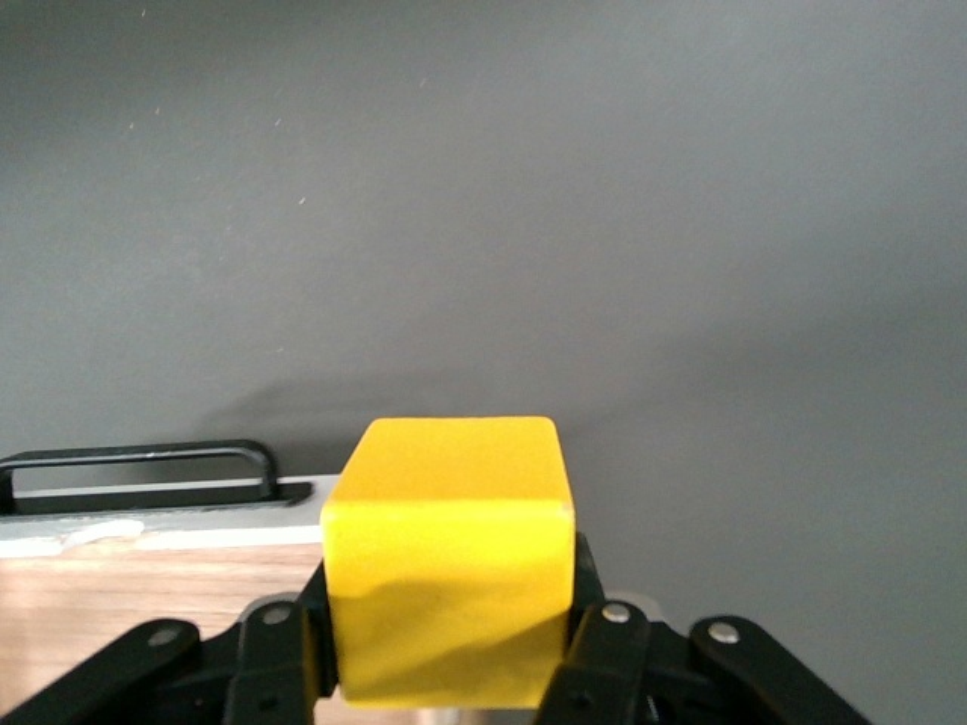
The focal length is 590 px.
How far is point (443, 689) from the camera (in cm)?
12.1
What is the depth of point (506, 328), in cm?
44.1
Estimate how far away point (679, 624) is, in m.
0.491
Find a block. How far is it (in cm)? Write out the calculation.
Pixel: (447, 514)
Edge pixels: (326, 564), (573, 561)
Apparent size = sqrt((573 - 326)^2 + (564 - 561)^2) = 247 px
Real size ≈ 5.0 cm
Depth = focal length * real size / apparent size = 590 * 5.0 / 247 = 11.9 cm
